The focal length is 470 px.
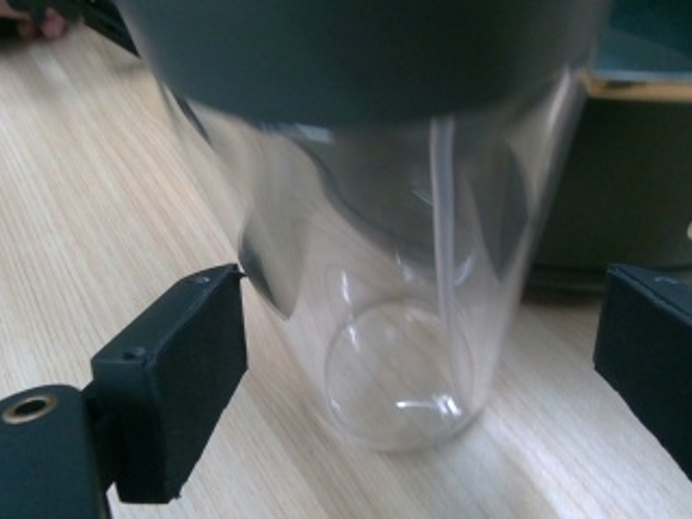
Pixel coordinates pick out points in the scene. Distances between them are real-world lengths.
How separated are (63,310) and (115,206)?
0.177 ft

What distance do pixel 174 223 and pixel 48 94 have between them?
0.488ft

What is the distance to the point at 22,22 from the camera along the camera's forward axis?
1.058 feet

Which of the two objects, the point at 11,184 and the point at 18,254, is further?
the point at 11,184

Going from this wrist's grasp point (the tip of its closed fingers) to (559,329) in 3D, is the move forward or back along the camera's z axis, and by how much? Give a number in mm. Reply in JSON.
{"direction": "forward", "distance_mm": 42}

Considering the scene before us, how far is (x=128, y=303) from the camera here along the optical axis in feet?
0.603

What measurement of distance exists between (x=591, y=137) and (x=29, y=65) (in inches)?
13.32

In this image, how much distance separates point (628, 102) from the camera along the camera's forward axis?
89 millimetres

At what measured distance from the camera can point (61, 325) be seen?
0.597 feet

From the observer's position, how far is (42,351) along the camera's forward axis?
176mm

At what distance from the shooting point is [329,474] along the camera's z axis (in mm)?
137

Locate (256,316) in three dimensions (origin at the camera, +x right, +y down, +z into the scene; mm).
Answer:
(-32, 21, 172)

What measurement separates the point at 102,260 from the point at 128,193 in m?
0.038

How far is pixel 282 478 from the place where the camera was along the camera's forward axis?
0.452ft

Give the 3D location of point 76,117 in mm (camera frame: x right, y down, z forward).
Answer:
(-145, -77, 265)

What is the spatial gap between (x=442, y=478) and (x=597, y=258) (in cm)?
7.8

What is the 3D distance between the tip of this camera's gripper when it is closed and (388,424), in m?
0.054

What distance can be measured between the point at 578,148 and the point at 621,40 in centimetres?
19.9

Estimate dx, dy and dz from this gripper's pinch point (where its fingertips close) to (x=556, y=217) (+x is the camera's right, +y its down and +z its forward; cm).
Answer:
(3.9, -1.8, 1.0)

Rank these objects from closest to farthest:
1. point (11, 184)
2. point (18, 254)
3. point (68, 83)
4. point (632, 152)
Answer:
point (632, 152) → point (18, 254) → point (11, 184) → point (68, 83)

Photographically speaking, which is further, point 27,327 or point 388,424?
point 27,327

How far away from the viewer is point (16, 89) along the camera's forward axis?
290 mm

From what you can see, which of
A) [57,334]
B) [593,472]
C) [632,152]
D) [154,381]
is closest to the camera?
[154,381]

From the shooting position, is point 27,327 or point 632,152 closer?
point 632,152

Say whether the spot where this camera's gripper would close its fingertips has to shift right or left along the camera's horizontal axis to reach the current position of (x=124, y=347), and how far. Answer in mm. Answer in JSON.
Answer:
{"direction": "left", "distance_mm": 47}

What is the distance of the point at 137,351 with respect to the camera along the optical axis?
0.213 feet

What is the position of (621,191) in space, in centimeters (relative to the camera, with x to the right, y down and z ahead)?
(6.6, -1.6, 10.8)
